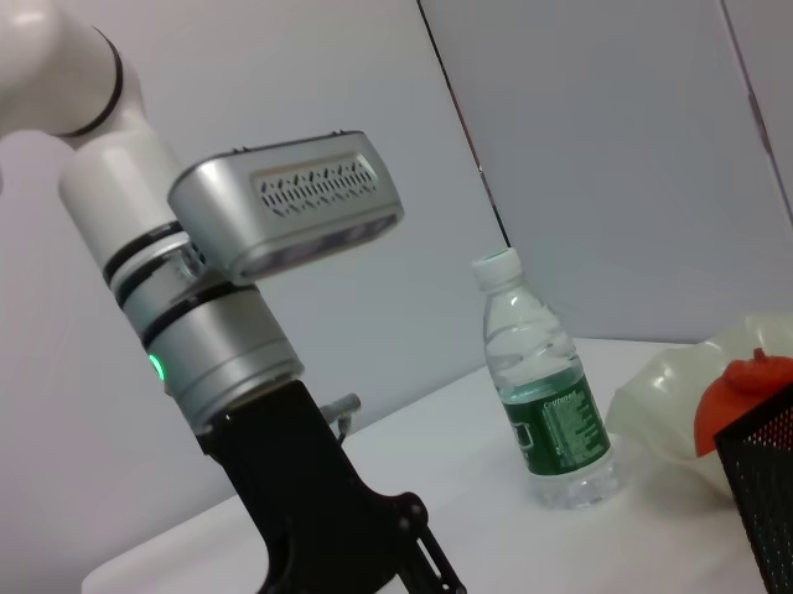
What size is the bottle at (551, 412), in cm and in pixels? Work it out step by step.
Physical size ≈ 18.2 cm
Edge pixels: (495, 253), (585, 506)
Apparent size = √((585 − 495)² + (506 − 253)²) = 269 px
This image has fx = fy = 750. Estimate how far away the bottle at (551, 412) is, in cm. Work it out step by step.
Depth = focal length × physical size / apparent size = 750 × 18.2 / 269 = 50.7 cm
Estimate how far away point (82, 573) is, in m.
0.790
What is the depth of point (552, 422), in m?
0.494
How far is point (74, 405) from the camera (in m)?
0.793
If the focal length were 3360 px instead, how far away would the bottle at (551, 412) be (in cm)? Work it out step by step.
Depth = focal length × physical size / apparent size = 3360 × 18.2 / 269 = 227.3 cm
